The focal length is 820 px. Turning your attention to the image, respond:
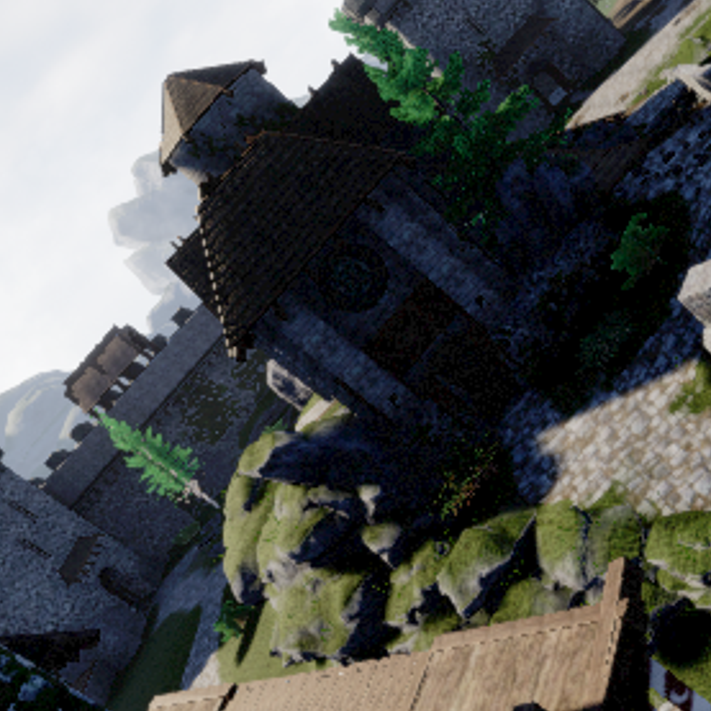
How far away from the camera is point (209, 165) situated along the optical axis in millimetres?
34629

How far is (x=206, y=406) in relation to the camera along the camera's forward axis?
6675 cm

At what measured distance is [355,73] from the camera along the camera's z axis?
1350 inches

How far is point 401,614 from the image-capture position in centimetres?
2237

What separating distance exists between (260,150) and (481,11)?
39753 mm

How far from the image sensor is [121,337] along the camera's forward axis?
65407mm

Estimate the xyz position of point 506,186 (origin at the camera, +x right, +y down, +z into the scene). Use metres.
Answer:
(4.51, -5.06, 23.40)

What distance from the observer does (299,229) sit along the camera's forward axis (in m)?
22.9

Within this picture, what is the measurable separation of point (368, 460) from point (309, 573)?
4076mm

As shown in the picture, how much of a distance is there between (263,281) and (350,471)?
595 cm

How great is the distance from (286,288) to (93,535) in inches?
1744

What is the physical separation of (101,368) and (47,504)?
1032 cm

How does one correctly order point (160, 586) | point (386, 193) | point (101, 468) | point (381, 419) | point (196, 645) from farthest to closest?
point (101, 468) → point (160, 586) → point (196, 645) → point (381, 419) → point (386, 193)

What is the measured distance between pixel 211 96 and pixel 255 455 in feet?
51.8

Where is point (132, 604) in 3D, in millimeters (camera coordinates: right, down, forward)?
(-14936, 16804, 61994)

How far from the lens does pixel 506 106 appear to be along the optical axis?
25.3 m

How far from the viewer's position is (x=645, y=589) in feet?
55.5

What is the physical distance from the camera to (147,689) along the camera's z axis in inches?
1836

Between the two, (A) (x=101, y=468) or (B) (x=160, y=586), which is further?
(A) (x=101, y=468)

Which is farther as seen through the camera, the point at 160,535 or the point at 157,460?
the point at 160,535

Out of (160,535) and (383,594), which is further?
(160,535)

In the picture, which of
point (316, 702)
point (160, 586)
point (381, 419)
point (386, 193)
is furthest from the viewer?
point (160, 586)

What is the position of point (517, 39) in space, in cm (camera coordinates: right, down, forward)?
(1184, -2316, 5678)
